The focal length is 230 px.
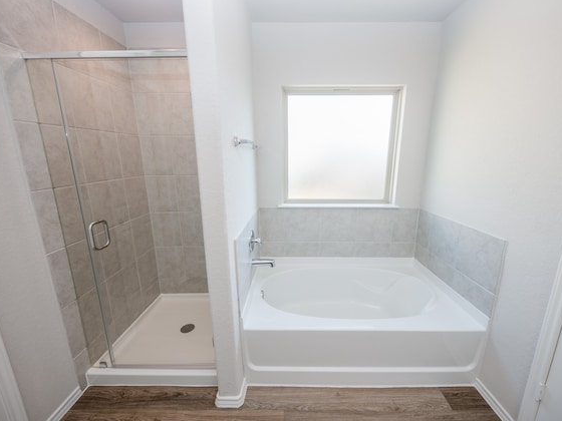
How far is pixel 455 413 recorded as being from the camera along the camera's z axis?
125cm

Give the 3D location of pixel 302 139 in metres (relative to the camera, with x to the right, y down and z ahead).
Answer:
(0.20, -0.64, 2.08)

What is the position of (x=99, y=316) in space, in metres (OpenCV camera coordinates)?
(-1.20, 0.71, 1.61)

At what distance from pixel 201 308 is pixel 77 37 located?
221cm

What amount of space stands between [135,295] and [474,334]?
2487mm

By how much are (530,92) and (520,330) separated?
118 cm

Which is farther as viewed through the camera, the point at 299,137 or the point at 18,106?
the point at 299,137

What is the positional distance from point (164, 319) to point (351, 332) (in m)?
1.67

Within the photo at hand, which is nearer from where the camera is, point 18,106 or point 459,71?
point 18,106

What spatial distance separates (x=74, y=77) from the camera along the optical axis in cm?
142

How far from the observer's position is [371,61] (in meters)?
1.78

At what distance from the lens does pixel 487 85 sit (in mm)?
1289

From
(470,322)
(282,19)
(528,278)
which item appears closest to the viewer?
(528,278)

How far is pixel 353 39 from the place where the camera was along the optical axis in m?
1.75

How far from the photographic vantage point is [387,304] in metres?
2.00

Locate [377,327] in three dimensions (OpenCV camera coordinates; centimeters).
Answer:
(59, 70, 137)

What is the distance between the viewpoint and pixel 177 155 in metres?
2.07

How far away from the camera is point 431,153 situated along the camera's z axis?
185 cm

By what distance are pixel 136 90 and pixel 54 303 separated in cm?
161

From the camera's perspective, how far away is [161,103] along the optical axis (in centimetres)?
198

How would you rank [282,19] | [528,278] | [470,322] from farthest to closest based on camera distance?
[282,19]
[470,322]
[528,278]

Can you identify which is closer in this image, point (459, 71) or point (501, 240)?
point (501, 240)

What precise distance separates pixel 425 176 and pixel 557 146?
1.01 metres
